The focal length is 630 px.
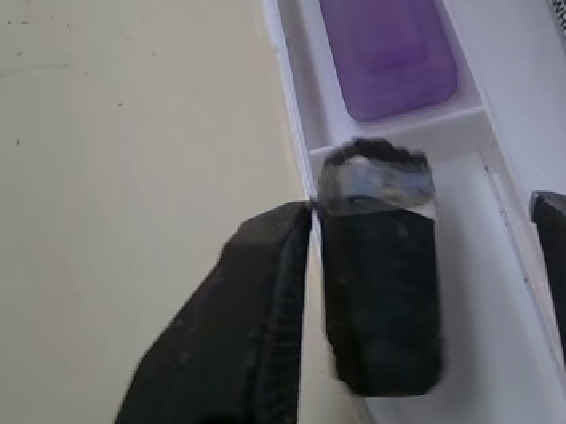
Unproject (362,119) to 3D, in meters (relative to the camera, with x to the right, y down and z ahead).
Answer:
(0.017, -0.020, 0.137)

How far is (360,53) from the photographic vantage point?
13.4cm

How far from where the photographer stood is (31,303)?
0.151 metres

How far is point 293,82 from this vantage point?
146 mm

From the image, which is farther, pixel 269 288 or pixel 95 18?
pixel 95 18

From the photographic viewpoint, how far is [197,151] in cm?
15.6

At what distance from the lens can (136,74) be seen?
17.0 centimetres

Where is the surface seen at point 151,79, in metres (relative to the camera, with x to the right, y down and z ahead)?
(-0.034, -0.035, 0.168)

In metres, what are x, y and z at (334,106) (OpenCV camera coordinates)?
(0.013, -0.025, 0.150)

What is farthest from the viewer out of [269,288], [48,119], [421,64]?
[48,119]

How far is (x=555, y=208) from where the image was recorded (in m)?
0.097

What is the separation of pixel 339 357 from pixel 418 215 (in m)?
0.026

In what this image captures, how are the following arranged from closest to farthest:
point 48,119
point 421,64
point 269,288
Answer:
point 269,288, point 421,64, point 48,119

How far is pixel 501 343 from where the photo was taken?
122 millimetres

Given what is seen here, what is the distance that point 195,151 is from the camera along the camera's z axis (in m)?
0.157

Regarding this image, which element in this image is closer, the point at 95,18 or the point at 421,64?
the point at 421,64

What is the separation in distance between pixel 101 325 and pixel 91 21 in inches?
3.42

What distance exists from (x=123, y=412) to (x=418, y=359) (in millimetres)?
48

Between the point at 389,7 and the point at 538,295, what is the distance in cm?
6.9

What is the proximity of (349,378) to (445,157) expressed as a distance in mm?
60

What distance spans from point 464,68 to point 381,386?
7.7cm

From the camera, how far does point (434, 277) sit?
102 millimetres

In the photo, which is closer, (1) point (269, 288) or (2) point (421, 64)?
(1) point (269, 288)
